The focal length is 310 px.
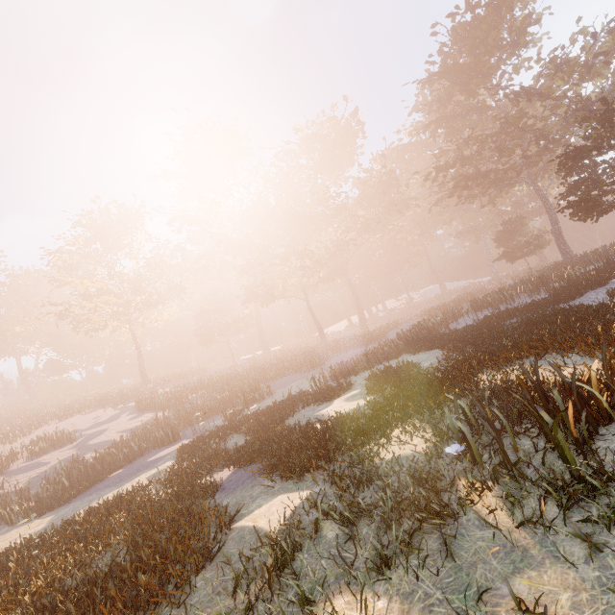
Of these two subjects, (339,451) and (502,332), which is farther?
(502,332)

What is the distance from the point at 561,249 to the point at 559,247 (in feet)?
0.86

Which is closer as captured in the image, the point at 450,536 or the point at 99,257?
the point at 450,536

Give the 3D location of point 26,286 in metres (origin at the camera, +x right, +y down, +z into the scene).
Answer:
(-60.79, -4.47, 66.50)

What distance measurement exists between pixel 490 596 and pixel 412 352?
15.2 metres

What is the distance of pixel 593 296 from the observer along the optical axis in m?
14.0

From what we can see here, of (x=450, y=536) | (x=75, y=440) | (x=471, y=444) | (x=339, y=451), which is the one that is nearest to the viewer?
(x=450, y=536)

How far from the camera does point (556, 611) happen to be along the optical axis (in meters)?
2.57

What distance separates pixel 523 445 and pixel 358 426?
14.2 feet

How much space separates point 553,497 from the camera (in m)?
3.60

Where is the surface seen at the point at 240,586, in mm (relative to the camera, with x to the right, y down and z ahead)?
(-916, 3830, 4219)

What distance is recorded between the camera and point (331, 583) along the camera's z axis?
379 centimetres

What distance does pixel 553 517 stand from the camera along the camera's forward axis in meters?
3.48

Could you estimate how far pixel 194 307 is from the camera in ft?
240

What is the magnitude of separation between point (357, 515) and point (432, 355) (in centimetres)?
1177

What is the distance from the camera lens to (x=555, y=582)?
9.16 feet

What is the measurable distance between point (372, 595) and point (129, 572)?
458 cm

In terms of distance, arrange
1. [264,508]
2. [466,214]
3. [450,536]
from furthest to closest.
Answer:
[466,214] > [264,508] > [450,536]

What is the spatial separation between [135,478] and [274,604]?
44.3 ft

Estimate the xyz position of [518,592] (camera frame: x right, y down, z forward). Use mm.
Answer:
(1937, 2617, 2824)

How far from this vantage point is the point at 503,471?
460cm

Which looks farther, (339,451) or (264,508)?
(339,451)

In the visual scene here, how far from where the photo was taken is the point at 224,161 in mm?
50281
